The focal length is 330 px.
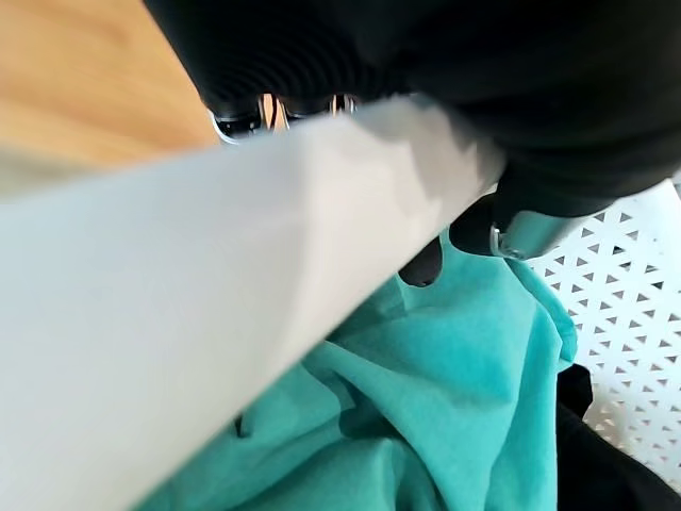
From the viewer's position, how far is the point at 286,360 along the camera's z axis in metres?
0.062

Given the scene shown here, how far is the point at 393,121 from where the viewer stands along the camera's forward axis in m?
0.065

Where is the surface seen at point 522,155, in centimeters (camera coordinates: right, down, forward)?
(3.7, -2.5, 7.0)

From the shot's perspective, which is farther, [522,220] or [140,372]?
[522,220]

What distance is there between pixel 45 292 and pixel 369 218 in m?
0.050

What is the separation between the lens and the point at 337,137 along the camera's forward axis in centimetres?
6.0

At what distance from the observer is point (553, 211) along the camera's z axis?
0.081 m

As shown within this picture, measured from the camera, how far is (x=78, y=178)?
232 mm

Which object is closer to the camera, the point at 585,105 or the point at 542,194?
the point at 585,105

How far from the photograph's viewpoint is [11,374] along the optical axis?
42mm

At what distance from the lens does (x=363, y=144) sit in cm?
6.2

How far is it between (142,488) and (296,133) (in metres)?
0.062

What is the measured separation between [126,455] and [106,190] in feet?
0.123

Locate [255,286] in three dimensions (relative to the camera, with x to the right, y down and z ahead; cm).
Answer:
(-1.5, 0.2, 5.4)

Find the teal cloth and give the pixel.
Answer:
(426,405)

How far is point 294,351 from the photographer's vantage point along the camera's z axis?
6.2cm
